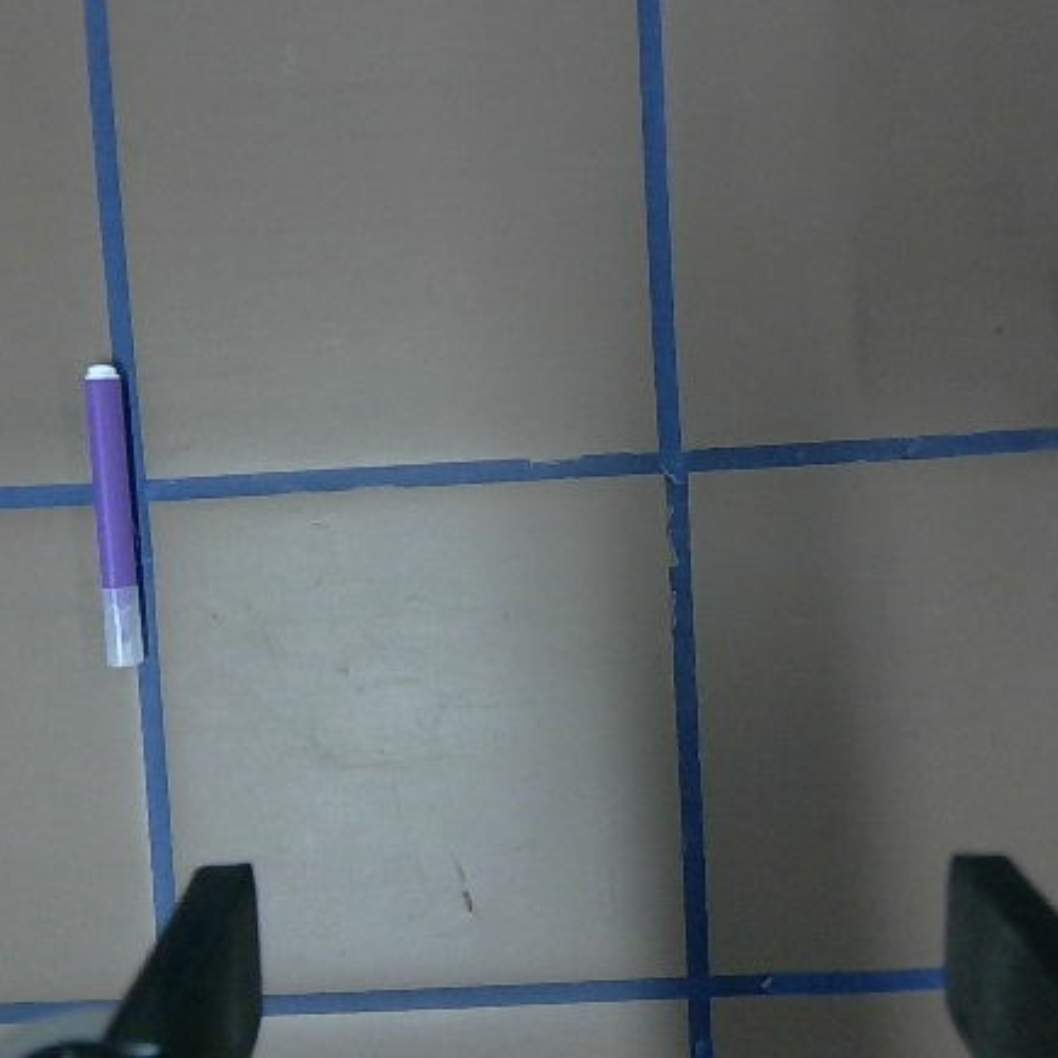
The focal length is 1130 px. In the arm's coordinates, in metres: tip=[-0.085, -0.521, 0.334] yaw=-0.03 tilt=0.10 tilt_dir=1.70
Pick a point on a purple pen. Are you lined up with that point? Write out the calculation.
Purple pen: at (103, 387)
Spot straight below the gripper: (554, 594)
Offset right in the picture ≈ -0.195 m
Offset up in the picture ≈ 0.096 m
Picture right, in the arm's axes = (cos(yaw), sin(yaw)) = (cos(-0.03), sin(-0.03)) = (1.000, -0.030)
Picture up, in the arm's axes = (-sin(yaw), cos(yaw)) = (0.030, 1.000)
Move = offset right * picture right + offset up * picture up = -0.195 * (1.000, -0.030) + 0.096 * (0.030, 1.000) = (-0.192, 0.102) m
Goal = tip + move = (-0.085, -0.521) + (-0.192, 0.102) = (-0.277, -0.419) m
Distance to move = sqrt((-0.192)^2 + 0.102^2) = 0.217 m
Lined up (within 0.02 m)? 0.217 >= 0.02, so no
